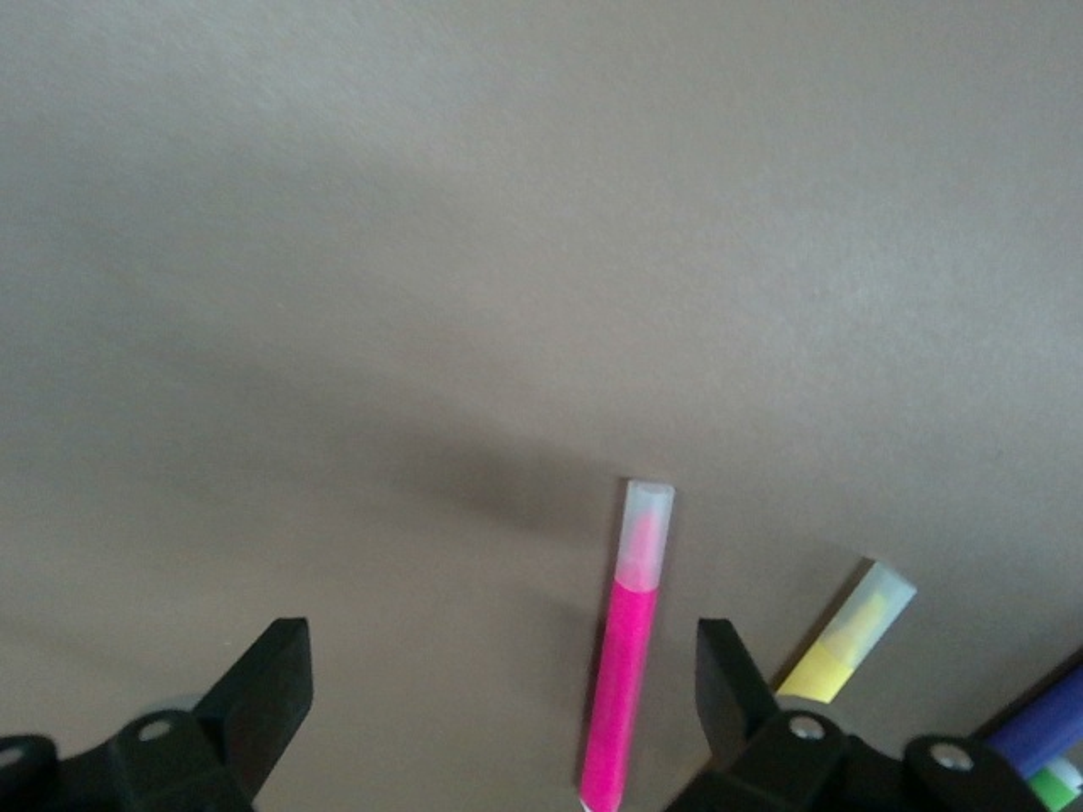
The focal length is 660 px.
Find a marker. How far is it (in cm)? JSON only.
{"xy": [623, 679], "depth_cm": 23.4}
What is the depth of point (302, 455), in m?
0.230
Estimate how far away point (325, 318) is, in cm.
21.8
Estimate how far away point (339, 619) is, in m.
0.244
